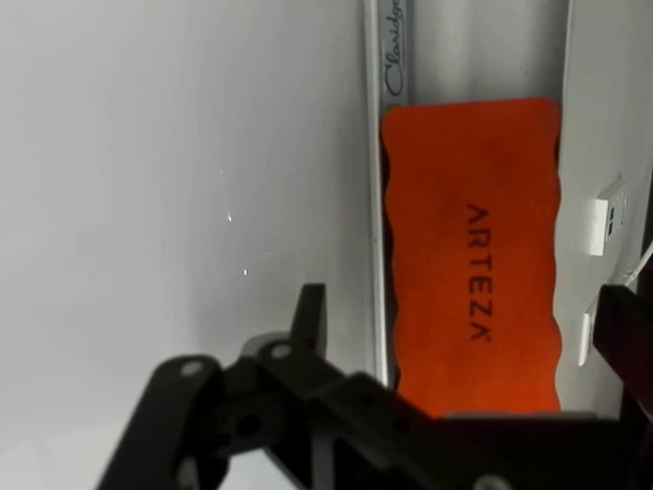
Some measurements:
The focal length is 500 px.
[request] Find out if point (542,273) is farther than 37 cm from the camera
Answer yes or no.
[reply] no
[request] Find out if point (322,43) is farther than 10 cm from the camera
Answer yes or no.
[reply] yes
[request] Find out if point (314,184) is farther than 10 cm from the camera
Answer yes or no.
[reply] yes
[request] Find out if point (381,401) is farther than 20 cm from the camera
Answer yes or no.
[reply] no
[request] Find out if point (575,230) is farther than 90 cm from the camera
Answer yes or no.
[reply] no
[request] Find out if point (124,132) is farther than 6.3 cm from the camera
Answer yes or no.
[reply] yes
